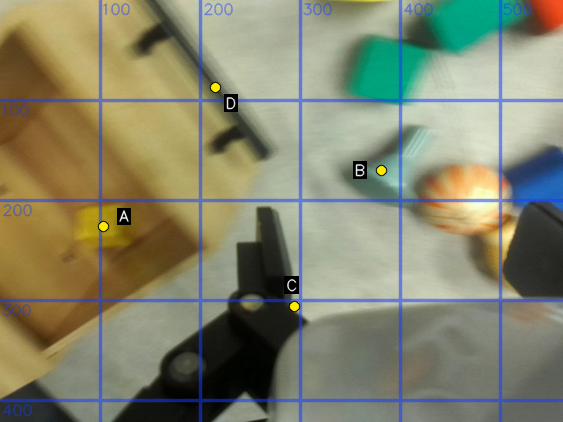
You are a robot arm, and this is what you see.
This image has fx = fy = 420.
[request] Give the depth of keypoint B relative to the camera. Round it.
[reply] around 12 inches
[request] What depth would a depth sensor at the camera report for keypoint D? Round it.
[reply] around 10 inches
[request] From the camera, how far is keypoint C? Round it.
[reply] around 17 inches
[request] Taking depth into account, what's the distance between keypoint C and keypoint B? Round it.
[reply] around 7 inches
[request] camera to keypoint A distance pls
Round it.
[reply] around 14 inches
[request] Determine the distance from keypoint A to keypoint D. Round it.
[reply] around 7 inches
